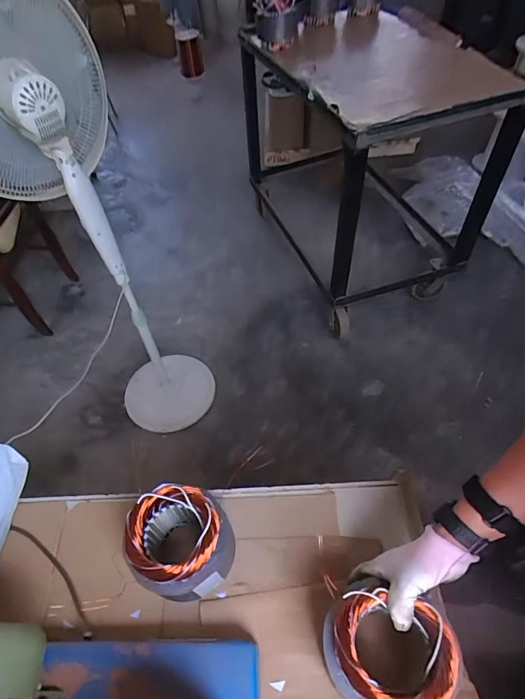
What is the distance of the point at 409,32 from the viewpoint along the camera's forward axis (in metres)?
1.90

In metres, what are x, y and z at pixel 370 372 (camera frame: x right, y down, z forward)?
(0.466, 0.118, 1.805)

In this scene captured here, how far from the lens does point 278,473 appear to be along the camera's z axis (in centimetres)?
141.8

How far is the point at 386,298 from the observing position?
2.00 metres

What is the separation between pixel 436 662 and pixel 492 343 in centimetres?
172.0

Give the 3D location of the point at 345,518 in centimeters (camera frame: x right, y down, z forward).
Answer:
(13.4, 27.9, 63.5)

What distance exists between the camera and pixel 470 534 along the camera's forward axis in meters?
0.44

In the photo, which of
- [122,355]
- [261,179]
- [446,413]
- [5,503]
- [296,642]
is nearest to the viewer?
[296,642]

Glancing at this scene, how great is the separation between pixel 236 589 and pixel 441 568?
299mm

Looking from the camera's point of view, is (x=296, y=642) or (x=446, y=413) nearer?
(x=296, y=642)

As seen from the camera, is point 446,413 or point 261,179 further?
point 261,179

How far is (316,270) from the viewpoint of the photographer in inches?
94.50

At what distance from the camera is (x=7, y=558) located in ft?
2.00

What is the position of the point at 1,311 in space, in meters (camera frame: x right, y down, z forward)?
(-1.281, -0.175, 1.930)

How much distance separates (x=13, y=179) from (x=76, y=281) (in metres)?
1.40

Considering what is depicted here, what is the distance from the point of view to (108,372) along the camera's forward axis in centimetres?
187.1

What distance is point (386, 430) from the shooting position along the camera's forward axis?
62.59 inches

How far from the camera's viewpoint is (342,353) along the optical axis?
1.86m

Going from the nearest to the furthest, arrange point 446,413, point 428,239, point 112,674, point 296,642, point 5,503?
point 112,674, point 296,642, point 5,503, point 446,413, point 428,239

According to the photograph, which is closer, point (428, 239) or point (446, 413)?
point (446, 413)

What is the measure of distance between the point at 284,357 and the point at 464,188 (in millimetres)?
1461

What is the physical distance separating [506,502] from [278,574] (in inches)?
13.03

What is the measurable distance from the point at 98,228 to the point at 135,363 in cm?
85.7
